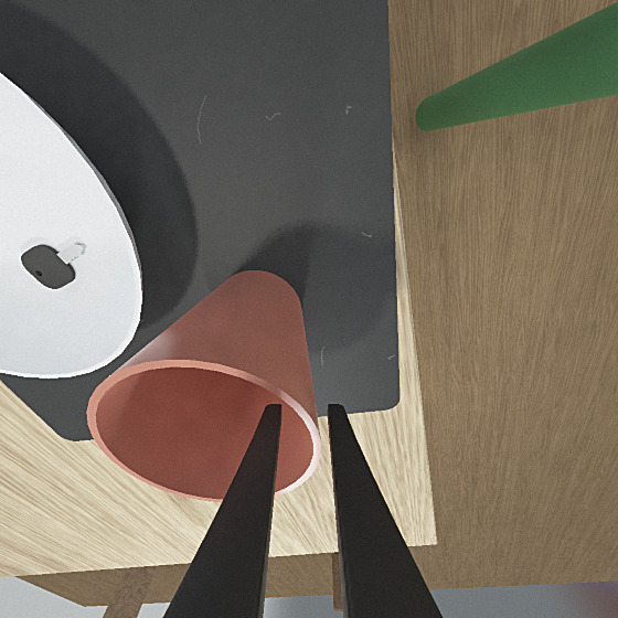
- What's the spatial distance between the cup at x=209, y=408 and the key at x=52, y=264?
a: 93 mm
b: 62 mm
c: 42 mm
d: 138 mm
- d
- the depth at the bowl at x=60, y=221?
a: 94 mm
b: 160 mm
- b
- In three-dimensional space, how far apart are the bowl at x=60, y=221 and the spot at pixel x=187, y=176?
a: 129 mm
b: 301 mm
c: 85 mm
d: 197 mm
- c
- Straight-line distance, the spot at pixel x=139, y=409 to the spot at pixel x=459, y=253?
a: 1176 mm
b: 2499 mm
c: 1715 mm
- a
